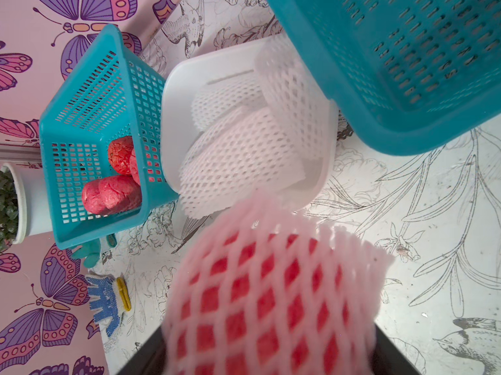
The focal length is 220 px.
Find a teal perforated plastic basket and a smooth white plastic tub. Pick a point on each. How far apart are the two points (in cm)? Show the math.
Teal perforated plastic basket: at (56, 142), depth ≈ 47.6 cm
Smooth white plastic tub: at (168, 118), depth ≈ 31.6 cm
Offset across the image ≈ 31.3 cm
Depth offset = 47.6 - 31.6 = 16.0 cm
Distance = √(offset across the image² + depth offset²) = √(31.3² + 16.0²) = 35.2 cm
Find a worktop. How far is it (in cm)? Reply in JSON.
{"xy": [466, 237], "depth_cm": 20.0}
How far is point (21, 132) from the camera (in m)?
0.58
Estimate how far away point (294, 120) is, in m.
0.19
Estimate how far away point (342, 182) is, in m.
0.26
